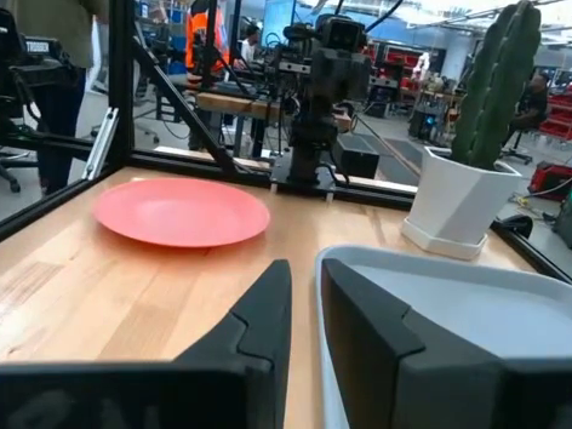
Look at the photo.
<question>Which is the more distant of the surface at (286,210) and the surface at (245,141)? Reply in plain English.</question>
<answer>That would be the surface at (245,141).</answer>
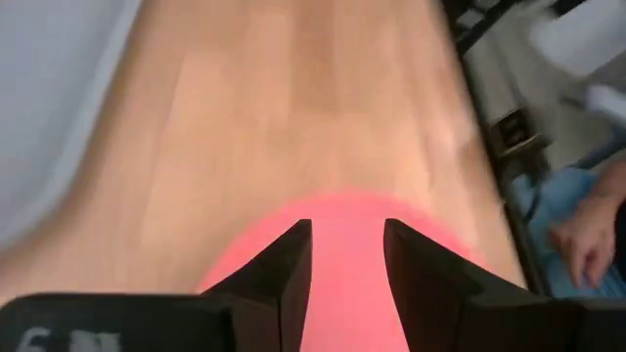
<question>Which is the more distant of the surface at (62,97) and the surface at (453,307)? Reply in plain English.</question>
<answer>That would be the surface at (62,97).</answer>
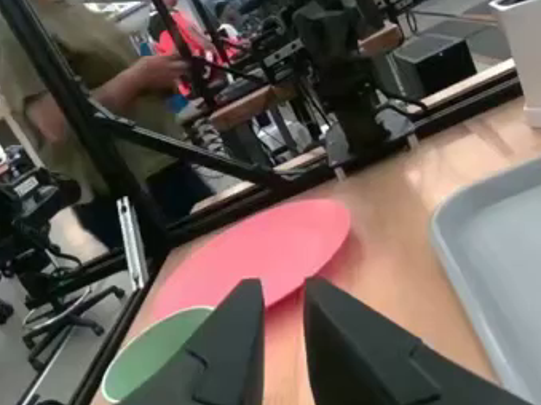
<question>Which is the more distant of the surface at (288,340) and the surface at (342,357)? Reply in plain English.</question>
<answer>That would be the surface at (288,340).</answer>
